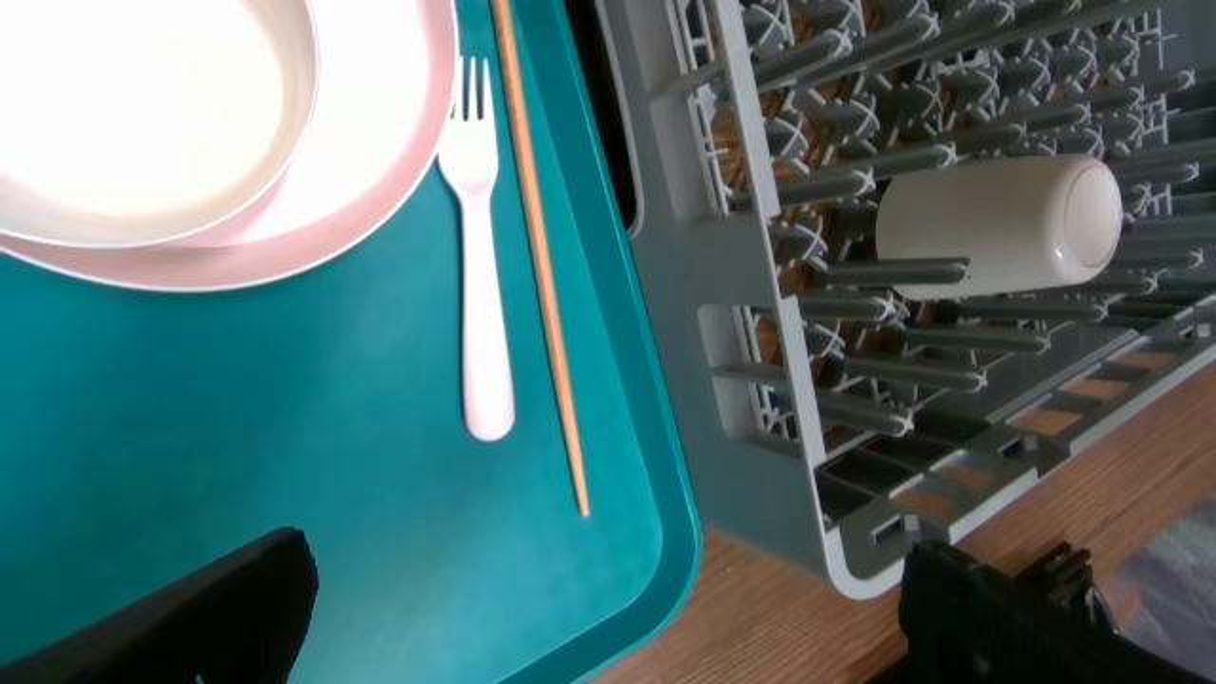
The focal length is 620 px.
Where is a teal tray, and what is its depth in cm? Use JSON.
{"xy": [221, 417], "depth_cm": 23.2}
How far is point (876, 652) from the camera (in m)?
0.412
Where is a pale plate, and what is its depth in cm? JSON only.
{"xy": [390, 38], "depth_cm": 24.1}
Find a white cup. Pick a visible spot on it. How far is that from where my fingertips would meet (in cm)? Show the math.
Where the fingertips would meet: at (603, 562), depth ~ 9.5 cm
White cup: at (1015, 215), depth ~ 27.0 cm
Ahead = object depth - fingertip depth = 27.0 - 9.5 = 17.5 cm
Right of the fingertips ~ 18.0 cm
Down from the fingertips ~ -9.0 cm
Straight-line distance = sqrt(ahead**2 + right**2 + down**2) = sqrt(17.5**2 + 18.0**2 + (-9.0)**2) = 26.7 cm
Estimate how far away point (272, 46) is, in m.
0.225
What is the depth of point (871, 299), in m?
0.257
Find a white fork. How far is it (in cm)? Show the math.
Location: (470, 135)
Edges: (462, 62), (487, 439)
Span in the image = sqrt((487 - 462)**2 + (439 - 62)**2) = 378 px
Real span ~ 16.1 cm
Depth = focal length * real span / span in the image = 620 * 16.1 / 378 = 26.4 cm
